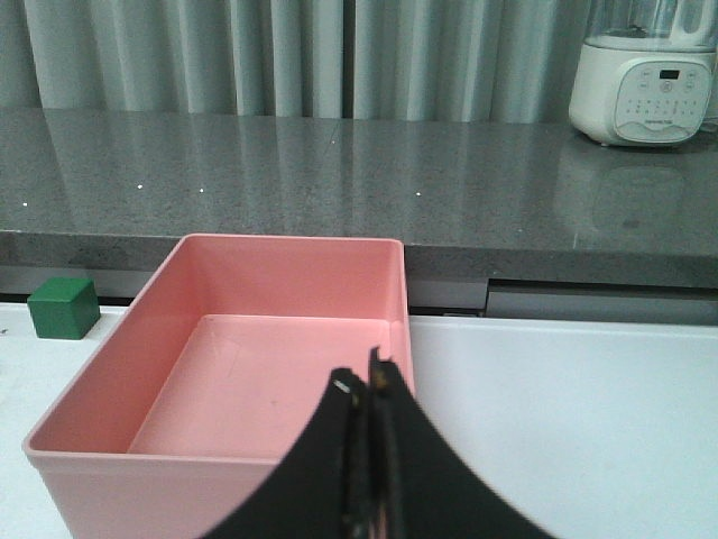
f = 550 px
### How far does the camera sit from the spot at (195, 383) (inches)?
The camera is 21.0in from the spot at (195, 383).

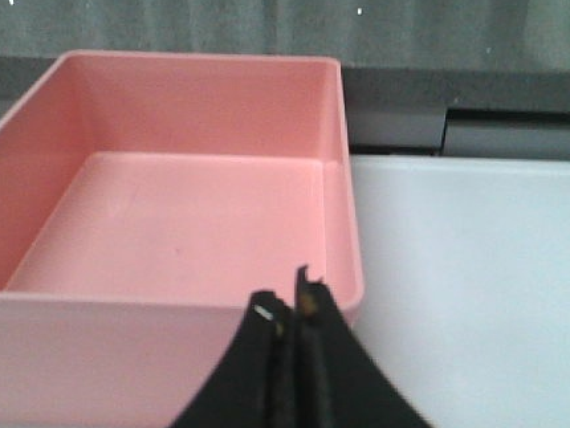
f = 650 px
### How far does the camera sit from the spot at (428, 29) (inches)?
The camera is 25.8in from the spot at (428, 29).

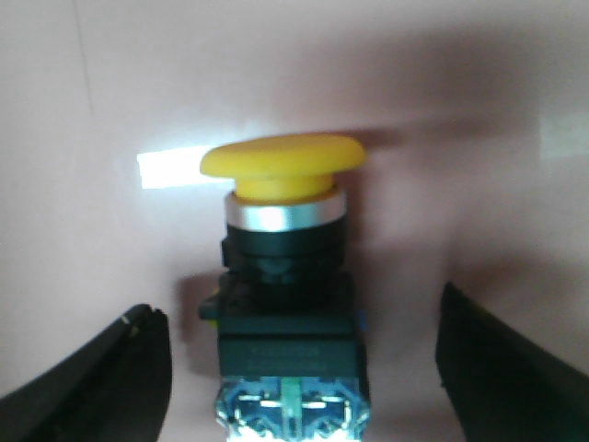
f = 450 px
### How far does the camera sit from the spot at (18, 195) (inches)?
The camera is 5.6in from the spot at (18, 195).

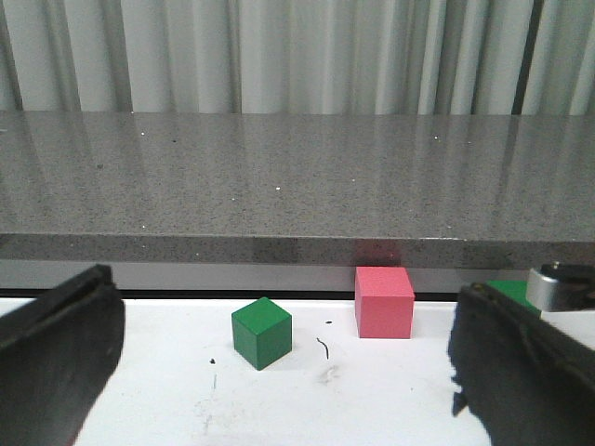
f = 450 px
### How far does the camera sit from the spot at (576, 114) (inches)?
The camera is 44.4in from the spot at (576, 114).

